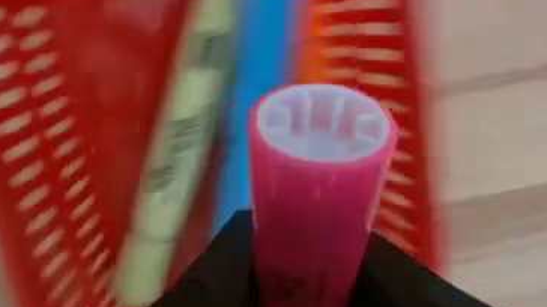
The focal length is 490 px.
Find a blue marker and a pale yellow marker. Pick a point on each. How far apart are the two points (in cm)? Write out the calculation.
Blue marker: pixel (268, 30), depth ~ 16.6 cm
Pale yellow marker: pixel (203, 63), depth ~ 17.0 cm
Difference in the image plane ~ 2.5 cm
Depth difference = 17.0 - 16.6 = 0.4 cm
Distance = sqrt(difference in the image plane**2 + depth difference**2) = sqrt(2.5**2 + 0.4**2) = 2.5 cm
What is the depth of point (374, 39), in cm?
15.8
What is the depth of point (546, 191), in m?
0.21
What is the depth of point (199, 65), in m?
0.17
